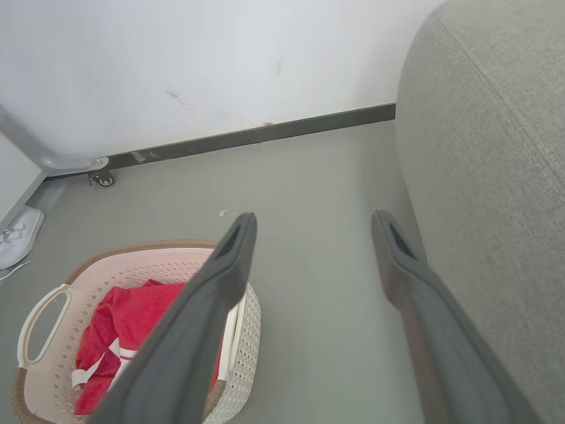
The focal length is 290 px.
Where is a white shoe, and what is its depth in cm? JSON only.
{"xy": [13, 245], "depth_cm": 67.2}
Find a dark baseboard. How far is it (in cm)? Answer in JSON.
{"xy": [377, 113], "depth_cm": 70.0}
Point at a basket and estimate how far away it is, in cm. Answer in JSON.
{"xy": [165, 261], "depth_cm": 44.1}
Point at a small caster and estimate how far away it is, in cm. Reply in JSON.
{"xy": [102, 177], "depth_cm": 77.0}
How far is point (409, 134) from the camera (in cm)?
36.4
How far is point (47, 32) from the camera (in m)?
0.549
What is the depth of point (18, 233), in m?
0.687
